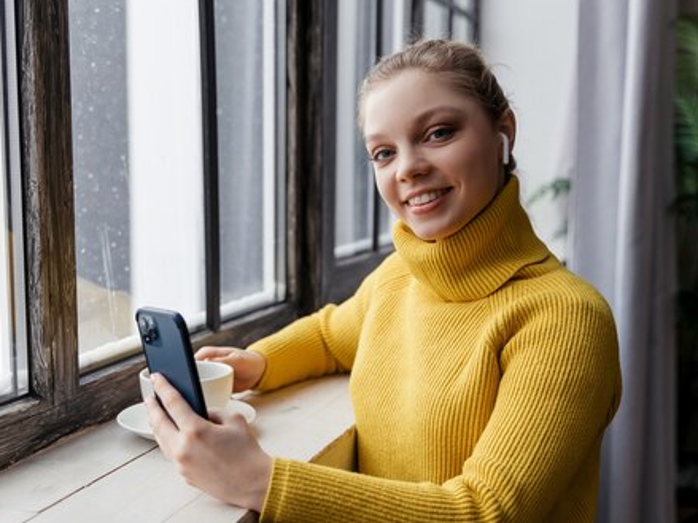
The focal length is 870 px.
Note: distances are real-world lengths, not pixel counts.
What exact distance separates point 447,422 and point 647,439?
1.02 meters

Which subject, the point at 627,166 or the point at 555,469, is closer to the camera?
the point at 555,469

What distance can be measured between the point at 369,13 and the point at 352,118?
0.85ft

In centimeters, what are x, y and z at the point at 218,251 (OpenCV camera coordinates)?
(-20, -1, 134)

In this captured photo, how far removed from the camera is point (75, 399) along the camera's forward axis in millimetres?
1020

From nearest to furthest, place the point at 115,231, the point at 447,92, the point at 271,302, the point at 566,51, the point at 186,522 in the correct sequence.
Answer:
1. the point at 186,522
2. the point at 447,92
3. the point at 115,231
4. the point at 271,302
5. the point at 566,51

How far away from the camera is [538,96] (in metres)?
2.76

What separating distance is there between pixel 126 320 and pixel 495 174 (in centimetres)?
54

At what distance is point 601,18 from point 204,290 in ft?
2.91

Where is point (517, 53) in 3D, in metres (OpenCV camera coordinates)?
(0.54, -0.66, 2.80)

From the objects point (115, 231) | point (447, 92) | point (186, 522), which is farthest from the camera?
point (115, 231)

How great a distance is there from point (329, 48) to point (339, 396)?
2.21 ft

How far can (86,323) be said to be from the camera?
110cm

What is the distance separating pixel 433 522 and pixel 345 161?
1273 millimetres

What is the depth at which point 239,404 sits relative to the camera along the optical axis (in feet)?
3.69

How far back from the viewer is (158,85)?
1257mm

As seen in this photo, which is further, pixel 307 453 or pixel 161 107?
pixel 161 107

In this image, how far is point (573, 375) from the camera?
839 mm

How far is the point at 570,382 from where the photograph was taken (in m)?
0.83

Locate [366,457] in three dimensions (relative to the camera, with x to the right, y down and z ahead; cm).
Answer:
(2, 25, 110)

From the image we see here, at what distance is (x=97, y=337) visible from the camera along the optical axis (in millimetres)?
1127

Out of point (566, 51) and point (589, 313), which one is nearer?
point (589, 313)

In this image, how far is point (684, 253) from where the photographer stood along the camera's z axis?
8.07 ft
